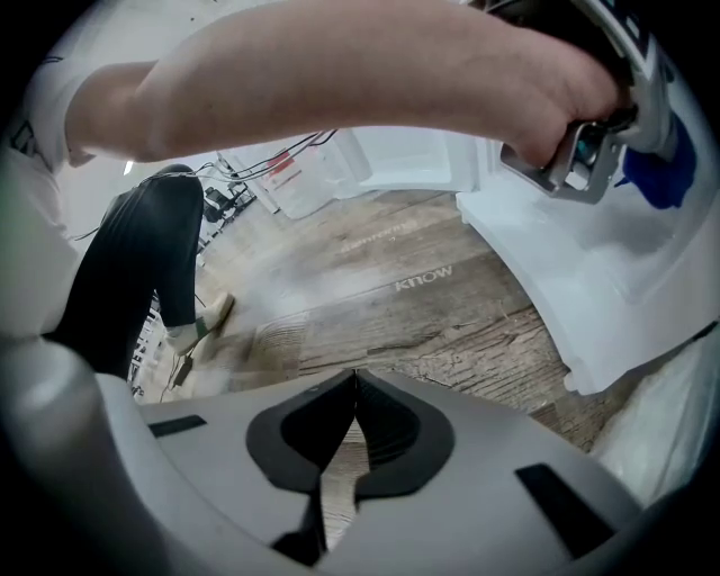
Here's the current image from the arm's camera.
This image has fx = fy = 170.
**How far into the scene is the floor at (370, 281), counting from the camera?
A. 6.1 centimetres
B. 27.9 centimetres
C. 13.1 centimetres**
B

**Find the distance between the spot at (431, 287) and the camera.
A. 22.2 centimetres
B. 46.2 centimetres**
A

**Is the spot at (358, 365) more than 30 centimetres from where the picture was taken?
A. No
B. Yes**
A

